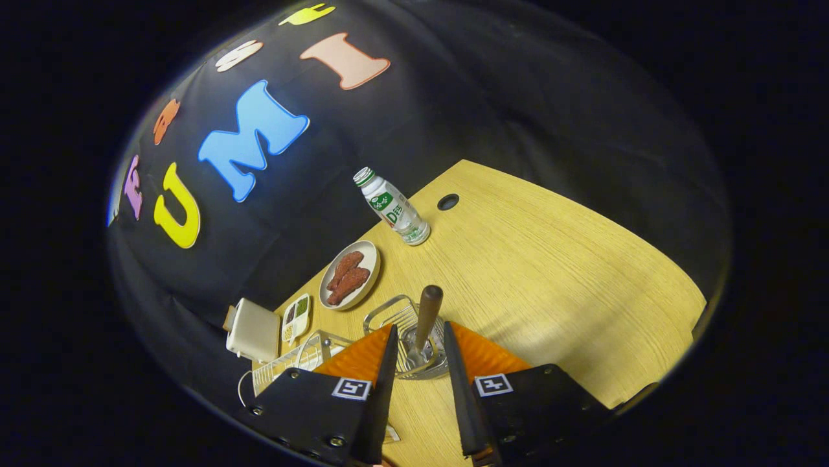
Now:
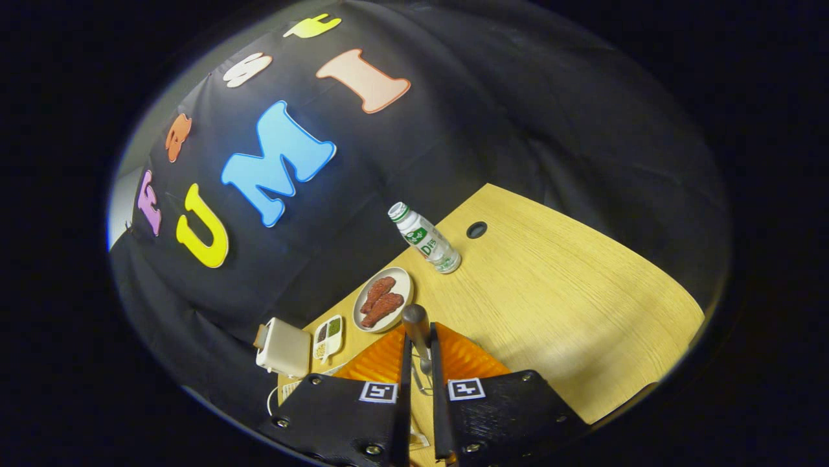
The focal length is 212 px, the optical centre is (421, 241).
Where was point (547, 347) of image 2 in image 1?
[525, 324]
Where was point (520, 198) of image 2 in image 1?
[494, 173]
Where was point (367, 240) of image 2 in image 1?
[335, 212]
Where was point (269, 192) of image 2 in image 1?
[242, 166]
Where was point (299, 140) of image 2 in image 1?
[275, 115]
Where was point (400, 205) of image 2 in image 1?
[366, 169]
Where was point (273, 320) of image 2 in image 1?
[242, 301]
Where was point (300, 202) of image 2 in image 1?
[271, 175]
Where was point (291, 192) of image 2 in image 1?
[263, 165]
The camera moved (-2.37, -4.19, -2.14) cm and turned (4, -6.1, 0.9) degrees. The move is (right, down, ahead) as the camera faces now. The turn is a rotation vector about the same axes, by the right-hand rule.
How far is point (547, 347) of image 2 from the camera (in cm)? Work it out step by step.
Same point in image 1: (525, 324)
Lens distortion: too large to triangulate
Estimated depth ≈ 22.2 cm
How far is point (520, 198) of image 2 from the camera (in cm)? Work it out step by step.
Same point in image 1: (494, 173)
Lens distortion: too large to triangulate
Estimated depth ≈ 52.0 cm
